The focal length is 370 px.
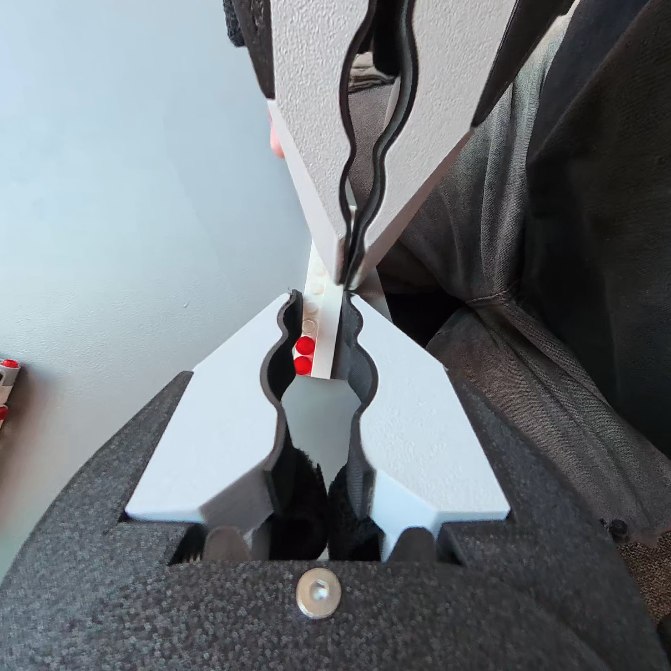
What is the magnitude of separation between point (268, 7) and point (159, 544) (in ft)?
0.393

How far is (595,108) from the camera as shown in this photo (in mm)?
197

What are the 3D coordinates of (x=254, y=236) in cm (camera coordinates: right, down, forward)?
(-3.5, -4.2, 15.5)

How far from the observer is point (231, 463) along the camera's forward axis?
71mm

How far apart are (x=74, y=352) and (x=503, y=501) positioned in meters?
0.168

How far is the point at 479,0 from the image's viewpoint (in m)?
0.091

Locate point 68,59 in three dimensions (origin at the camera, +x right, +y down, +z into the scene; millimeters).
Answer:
(-117, -120, 157)

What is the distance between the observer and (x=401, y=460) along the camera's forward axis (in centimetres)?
7.3

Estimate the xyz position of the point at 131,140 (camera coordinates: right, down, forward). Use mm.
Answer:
(-89, -84, 156)

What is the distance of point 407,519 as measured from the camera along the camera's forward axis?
0.223 ft

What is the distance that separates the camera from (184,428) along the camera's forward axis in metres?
0.078

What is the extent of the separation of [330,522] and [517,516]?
5.7cm

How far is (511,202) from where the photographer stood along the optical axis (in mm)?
295

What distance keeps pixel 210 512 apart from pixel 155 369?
107mm

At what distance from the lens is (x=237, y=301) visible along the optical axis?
0.507ft

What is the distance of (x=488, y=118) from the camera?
0.308m

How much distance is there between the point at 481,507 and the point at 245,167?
5.95 inches
